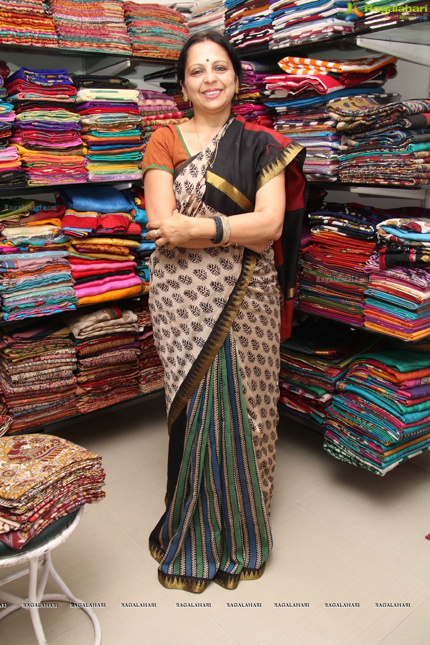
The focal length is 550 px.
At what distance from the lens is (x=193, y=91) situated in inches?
71.4

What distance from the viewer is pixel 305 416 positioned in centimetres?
257

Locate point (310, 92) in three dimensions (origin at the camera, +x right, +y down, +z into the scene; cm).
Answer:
(39, -94, 223)

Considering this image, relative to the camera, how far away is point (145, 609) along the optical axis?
180 cm

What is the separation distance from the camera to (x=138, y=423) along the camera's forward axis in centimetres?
301

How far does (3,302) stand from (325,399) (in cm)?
143

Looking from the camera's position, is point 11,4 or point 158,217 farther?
point 11,4

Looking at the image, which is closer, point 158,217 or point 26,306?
point 158,217

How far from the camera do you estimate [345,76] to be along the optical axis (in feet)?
7.19

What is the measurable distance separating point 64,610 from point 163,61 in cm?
239

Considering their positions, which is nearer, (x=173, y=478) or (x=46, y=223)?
(x=173, y=478)

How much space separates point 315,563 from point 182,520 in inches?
20.1

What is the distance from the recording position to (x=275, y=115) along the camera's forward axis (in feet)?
8.43

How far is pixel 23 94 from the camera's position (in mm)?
2146

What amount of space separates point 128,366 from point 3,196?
998mm

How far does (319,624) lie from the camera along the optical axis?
1.72m

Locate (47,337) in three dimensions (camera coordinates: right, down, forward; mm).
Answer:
(-751, 65, 2451)

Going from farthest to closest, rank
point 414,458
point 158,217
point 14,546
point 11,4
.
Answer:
point 414,458 → point 11,4 → point 158,217 → point 14,546

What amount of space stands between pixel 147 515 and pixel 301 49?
2.16 m

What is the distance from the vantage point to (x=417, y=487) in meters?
2.38

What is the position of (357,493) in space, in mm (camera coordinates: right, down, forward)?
(611, 737, 2348)

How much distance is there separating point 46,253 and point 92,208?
0.30 meters

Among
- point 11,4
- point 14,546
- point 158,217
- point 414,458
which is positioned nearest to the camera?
point 14,546
